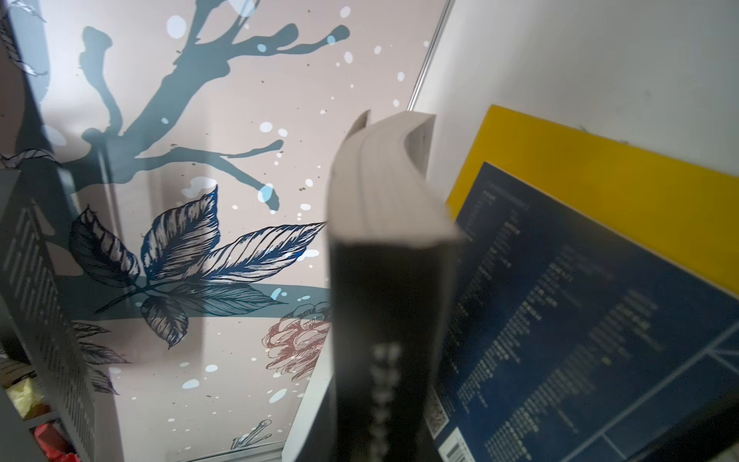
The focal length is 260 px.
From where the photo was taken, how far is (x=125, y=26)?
0.241m

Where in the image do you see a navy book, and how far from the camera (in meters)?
(579,320), 0.118 meters

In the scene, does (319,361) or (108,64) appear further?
(319,361)

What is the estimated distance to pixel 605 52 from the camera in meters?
0.138

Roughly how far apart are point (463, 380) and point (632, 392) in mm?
89

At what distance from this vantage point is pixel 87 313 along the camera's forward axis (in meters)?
0.398

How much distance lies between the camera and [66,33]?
0.767ft

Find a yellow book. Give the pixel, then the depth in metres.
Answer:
(599, 184), 0.125 metres

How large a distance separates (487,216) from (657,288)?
82mm

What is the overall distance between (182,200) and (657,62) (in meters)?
0.446

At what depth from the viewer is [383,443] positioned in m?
0.061

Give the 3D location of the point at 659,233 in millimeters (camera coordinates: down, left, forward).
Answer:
(2, -120, 106)

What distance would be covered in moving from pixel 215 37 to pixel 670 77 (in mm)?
346

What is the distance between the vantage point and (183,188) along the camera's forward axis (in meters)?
0.337

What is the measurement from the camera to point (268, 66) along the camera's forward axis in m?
0.289

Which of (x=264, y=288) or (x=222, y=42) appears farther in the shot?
(x=264, y=288)

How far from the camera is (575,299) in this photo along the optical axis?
0.394 feet

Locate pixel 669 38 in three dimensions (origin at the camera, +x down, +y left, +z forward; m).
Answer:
(-0.080, -0.137, 0.117)

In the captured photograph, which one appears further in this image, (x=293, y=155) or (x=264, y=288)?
(x=264, y=288)
